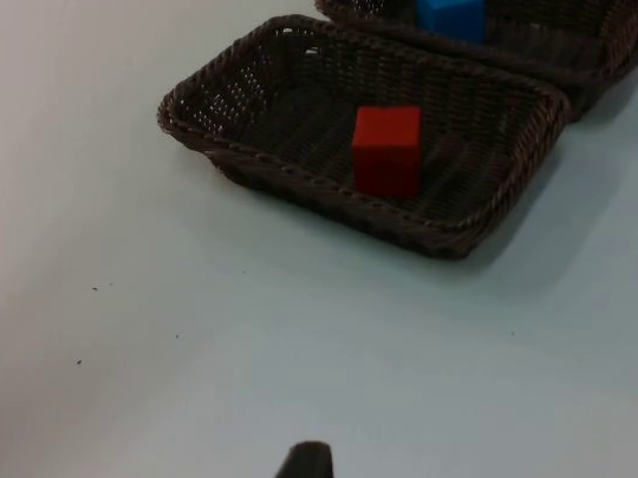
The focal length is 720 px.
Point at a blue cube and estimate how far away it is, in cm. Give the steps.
Pixel: (450, 13)
Edges: (417, 17), (484, 17)
Size in pixels = 484 - 417 = 67 px
Actual size: about 6.2 cm
Depth = focal length * actual size / size in pixels = 720 * 6.2 / 67 = 66.6 cm
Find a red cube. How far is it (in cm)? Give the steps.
Pixel: (386, 131)
Edges: (353, 152), (420, 152)
Size in pixels = 420 - 353 = 67 px
Actual size: about 4.9 cm
Depth = focal length * actual size / size in pixels = 720 * 4.9 / 67 = 52.7 cm
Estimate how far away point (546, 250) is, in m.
0.541
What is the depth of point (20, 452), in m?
0.442
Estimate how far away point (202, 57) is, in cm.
73.7
